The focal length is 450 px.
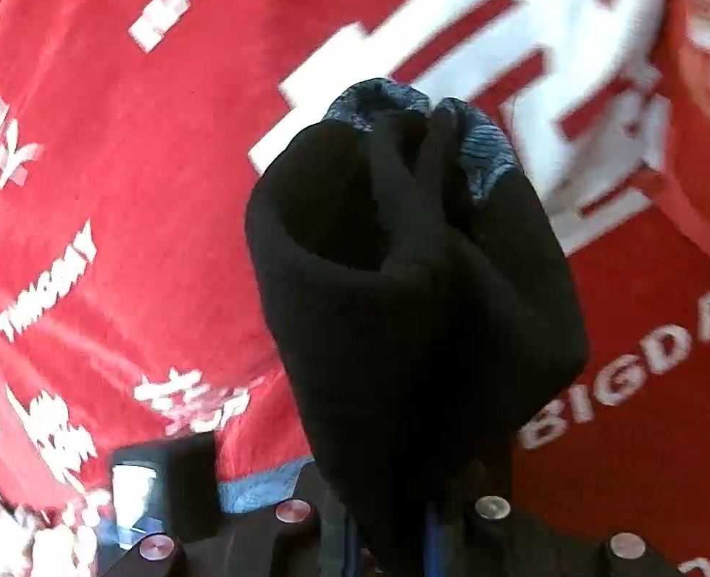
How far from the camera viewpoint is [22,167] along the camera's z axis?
0.411 m

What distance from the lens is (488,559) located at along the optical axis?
0.221ft

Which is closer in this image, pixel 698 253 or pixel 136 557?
pixel 136 557

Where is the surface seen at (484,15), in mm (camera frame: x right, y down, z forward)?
(83, -185, 250)

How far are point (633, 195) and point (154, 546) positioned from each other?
33.2 cm

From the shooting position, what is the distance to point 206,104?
0.335 metres

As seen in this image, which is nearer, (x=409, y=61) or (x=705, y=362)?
(x=705, y=362)

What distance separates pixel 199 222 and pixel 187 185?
34 millimetres

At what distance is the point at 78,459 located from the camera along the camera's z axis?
0.612m

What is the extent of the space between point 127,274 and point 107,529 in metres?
0.331

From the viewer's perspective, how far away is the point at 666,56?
0.717 feet

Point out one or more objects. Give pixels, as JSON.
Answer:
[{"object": "pants", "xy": [421, 288]}]

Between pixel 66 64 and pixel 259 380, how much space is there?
40.0 cm

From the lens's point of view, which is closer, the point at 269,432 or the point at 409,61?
the point at 409,61

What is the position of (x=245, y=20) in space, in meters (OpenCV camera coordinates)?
(-0.089, -0.211, 0.299)

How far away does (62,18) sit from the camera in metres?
0.320

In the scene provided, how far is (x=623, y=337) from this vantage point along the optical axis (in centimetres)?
21.8

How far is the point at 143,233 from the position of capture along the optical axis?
15.75 inches
